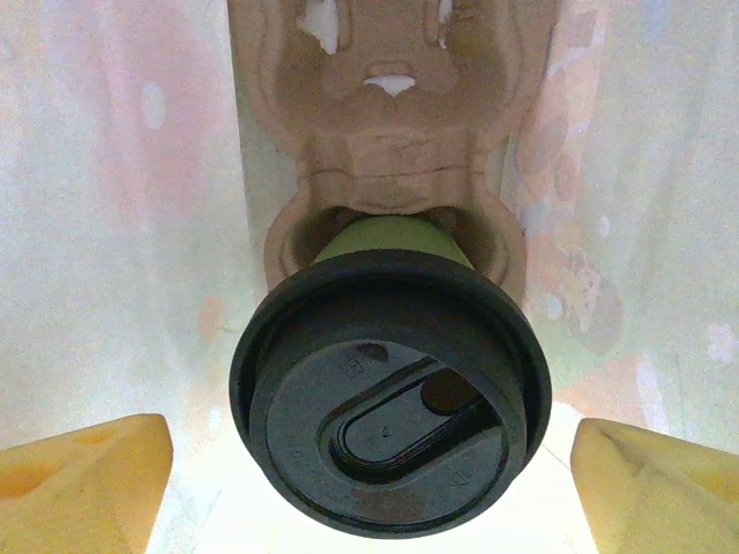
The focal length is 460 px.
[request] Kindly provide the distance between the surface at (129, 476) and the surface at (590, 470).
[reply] About 87mm
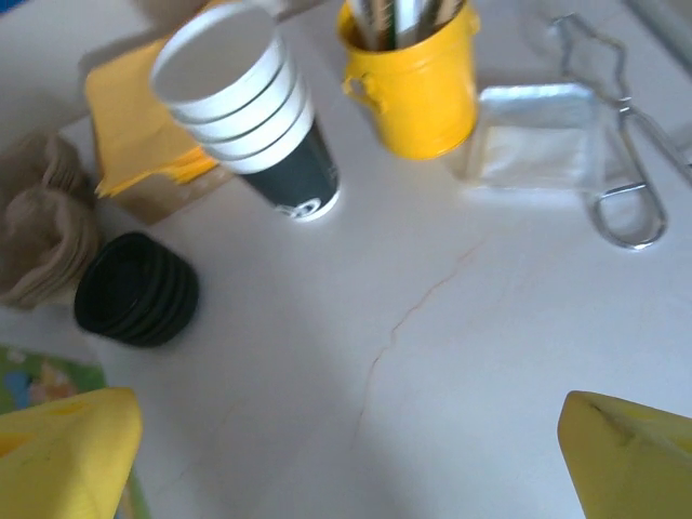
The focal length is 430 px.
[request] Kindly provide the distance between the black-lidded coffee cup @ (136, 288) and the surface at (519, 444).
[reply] About 304mm
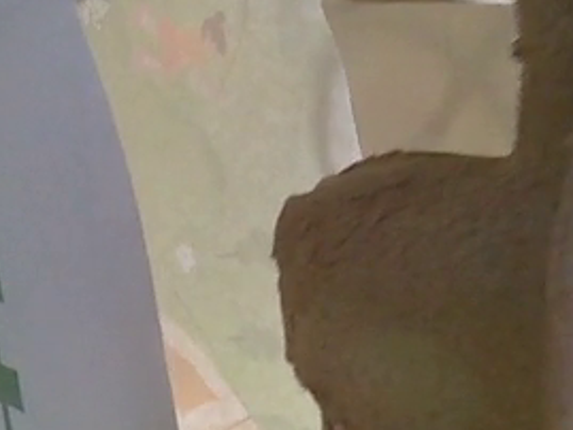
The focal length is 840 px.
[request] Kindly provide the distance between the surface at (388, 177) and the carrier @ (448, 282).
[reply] About 16mm
